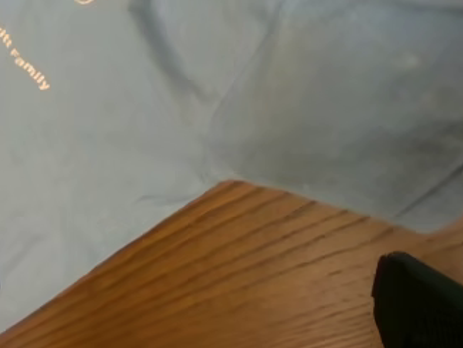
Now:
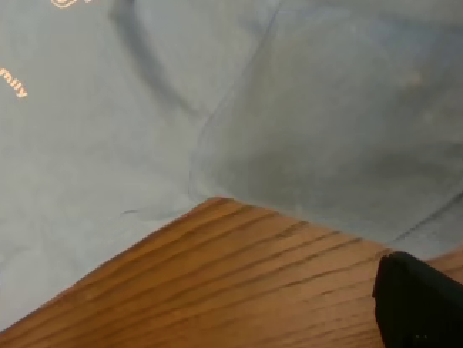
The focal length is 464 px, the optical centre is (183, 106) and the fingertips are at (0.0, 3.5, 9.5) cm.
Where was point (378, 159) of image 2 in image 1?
[378, 139]
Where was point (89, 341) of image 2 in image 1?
[103, 330]
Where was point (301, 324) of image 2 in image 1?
[310, 305]
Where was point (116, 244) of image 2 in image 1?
[131, 231]
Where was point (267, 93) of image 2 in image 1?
[274, 77]
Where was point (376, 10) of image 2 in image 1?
out of view
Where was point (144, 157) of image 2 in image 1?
[159, 144]
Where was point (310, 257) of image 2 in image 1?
[318, 238]
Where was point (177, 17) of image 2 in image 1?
[191, 8]
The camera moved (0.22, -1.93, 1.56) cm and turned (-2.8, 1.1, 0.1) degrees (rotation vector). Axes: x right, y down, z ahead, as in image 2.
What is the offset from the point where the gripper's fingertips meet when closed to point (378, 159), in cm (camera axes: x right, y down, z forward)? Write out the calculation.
In image 1: (378, 139)
Lens distortion: small
Corrected for the turn = (378, 139) rotated by (2.8, -1.1, -0.1) degrees = (367, 116)
Parallax in y = 116 - 159 = -43 px
Pixels from centre = 116 - 106 = 10 px
Depth = (focal length · move down - pixels from centre · move ahead) / parallax = (464 · (-1.93) - 10 · 1.56) / (-43) = (-895.52 - 15.6) / (-43) = -911.12 / (-43) = 21.2 cm
Right of the camera = (x - centre x) · depth / focal length = (378 - 183) · 21.2 / 464 = 8.9 cm
Down from the camera = (y - centre y) · depth / focal length = (159 - 106) · 21.2 / 464 = 2.4 cm
From the fingertips = (right, down, depth) - fingertips = (8.9, 2.4, 21.2) - (0.0, 3.5, 9.5) = (8.9, -1.1, 11.7) cm
Is that point where the fingertips would close? no
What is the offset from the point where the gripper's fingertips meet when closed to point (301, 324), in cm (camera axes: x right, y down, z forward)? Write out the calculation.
In image 1: (310, 305)
Lens distortion: small
Corrected for the turn = (310, 305) rotated by (2.8, -1.1, -0.1) degrees = (298, 278)
Parallax in y = 278 - 324 = -46 px
Pixels from centre = 278 - 106 = 172 px
Depth = (focal length · move down - pixels from centre · move ahead) / parallax = (464 · (-1.93) - 172 · 1.56) / (-46) = (-895.52 - 268.32) / (-46) = -1163.84 / (-46) = 25.3 cm
Right of the camera = (x - centre x) · depth / focal length = (301 - 183) · 25.3 / 464 = 6.4 cm
Down from the camera = (y - centre y) · depth / focal length = (324 - 106) · 25.3 / 464 = 11.9 cm
From the fingertips = (right, down, depth) - fingertips = (6.4, 11.9, 25.3) - (0.0, 3.5, 9.5) = (6.4, 8.4, 15.8) cm
Is that point where the fingertips would close? no
